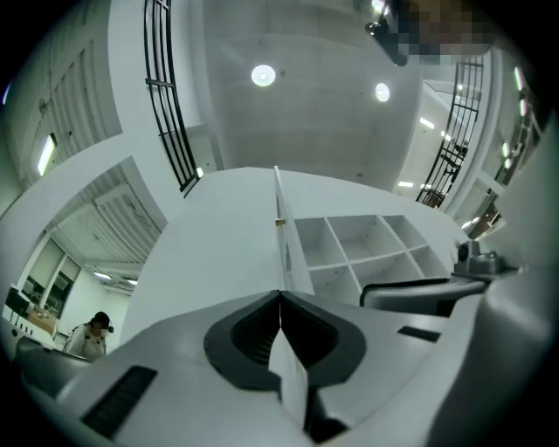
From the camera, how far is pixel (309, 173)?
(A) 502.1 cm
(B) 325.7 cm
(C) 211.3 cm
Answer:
A
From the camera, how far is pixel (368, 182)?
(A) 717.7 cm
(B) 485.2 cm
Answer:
B
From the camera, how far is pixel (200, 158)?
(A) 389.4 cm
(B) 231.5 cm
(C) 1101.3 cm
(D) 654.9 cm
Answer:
A
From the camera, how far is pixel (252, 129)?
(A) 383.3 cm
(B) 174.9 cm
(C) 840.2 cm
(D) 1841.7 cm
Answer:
A
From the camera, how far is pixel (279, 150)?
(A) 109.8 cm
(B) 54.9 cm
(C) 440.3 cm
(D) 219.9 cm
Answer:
C
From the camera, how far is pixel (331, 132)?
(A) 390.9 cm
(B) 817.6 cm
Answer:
A
